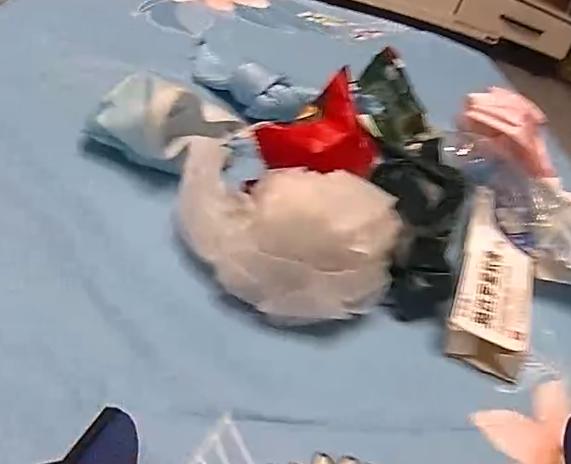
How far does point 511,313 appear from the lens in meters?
0.24

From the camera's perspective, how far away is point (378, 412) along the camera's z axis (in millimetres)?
205

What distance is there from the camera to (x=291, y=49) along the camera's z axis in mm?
457

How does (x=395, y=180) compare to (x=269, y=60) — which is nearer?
(x=395, y=180)

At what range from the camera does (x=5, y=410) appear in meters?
0.16

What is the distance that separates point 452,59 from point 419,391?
1.514ft

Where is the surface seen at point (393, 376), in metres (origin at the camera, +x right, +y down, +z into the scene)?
(0.047, 0.063, 0.221)

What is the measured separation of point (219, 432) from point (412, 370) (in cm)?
9.4

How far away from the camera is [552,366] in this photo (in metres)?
0.25

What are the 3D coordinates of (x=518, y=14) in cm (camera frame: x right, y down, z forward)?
(93.7, -92.5, 188.1)

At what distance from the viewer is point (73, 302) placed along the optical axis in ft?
0.68

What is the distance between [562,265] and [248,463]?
210mm

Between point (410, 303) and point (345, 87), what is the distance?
0.13 meters

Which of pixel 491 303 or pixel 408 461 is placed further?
pixel 491 303

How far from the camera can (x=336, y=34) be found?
1.707 ft

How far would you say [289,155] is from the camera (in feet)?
0.89

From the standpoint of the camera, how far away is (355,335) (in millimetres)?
233

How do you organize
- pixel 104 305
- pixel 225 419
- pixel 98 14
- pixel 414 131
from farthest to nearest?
pixel 98 14
pixel 414 131
pixel 104 305
pixel 225 419

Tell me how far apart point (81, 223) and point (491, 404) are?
8.38 inches

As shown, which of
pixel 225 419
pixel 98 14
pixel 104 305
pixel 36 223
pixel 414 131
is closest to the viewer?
pixel 225 419

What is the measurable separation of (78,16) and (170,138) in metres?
0.25

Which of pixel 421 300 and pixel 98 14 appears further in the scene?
pixel 98 14

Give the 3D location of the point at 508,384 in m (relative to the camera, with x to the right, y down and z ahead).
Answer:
(0.108, 0.074, 0.232)
